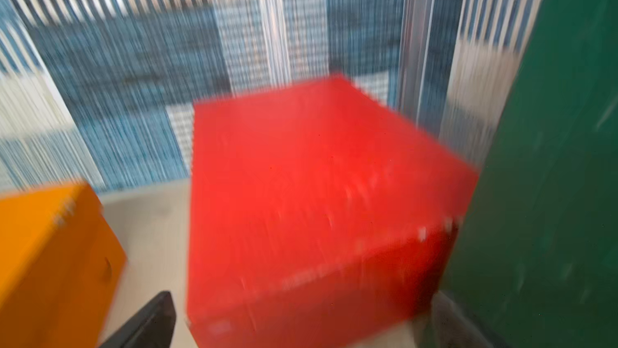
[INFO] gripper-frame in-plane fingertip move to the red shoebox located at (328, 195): 20 mm to the right, 53 mm down
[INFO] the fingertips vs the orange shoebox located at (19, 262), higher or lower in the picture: Lower
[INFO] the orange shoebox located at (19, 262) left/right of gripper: Left
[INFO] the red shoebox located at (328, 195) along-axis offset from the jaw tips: 143 mm
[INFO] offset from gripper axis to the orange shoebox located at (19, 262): 214 mm to the left, 72 mm down
